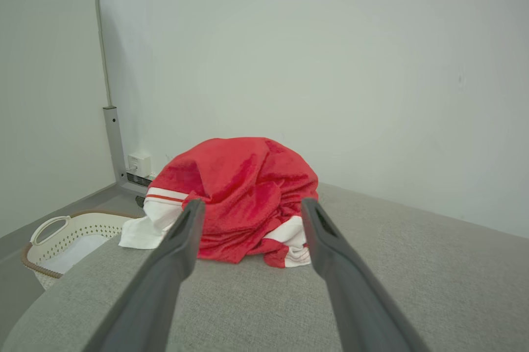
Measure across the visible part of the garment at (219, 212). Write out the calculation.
Real span ≈ 14.2 cm
Opposite edges: (214, 259), (229, 138)
Span in pixels = √((229 - 214)² + (259 - 138)²) = 122 px
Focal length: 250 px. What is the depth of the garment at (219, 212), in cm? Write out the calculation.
Distance from the camera = focal length · real span / span in pixels = 250 · 14.2 / 122 = 29.1 cm
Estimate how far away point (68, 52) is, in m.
0.682
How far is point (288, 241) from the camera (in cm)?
27.9
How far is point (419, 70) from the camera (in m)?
0.565
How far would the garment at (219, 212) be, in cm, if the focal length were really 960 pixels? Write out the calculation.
Distance from the camera = focal length · real span / span in pixels = 960 · 14.2 / 122 = 111.7 cm
